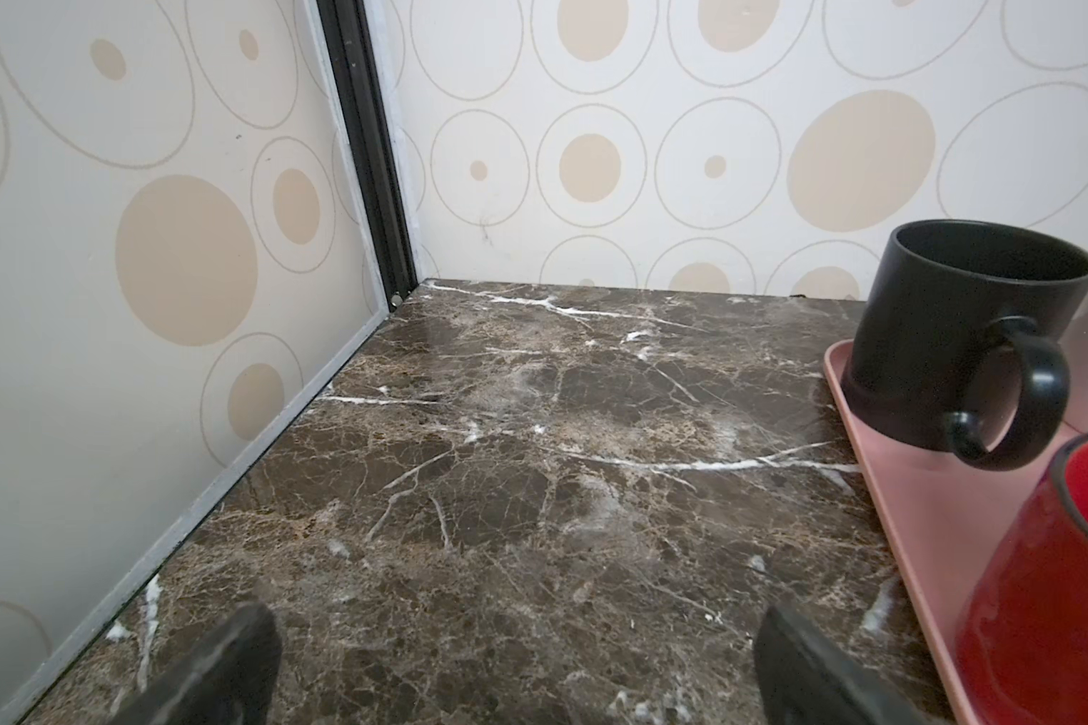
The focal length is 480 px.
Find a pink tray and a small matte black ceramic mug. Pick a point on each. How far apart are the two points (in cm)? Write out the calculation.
Pink tray: pixel (947, 508), depth ≈ 23.5 cm
Small matte black ceramic mug: pixel (957, 360), depth ≈ 23.8 cm
Gap in the image plane ≈ 6.9 cm
Depth gap = 23.8 − 23.5 = 0.3 cm
Total distance = √(gap in the image plane² + depth gap²) = √(6.9² + 0.3²) = 6.9 cm
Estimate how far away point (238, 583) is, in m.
0.238
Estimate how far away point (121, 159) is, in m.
0.277
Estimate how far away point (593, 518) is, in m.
0.253
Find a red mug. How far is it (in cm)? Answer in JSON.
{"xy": [1081, 648], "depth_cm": 13.7}
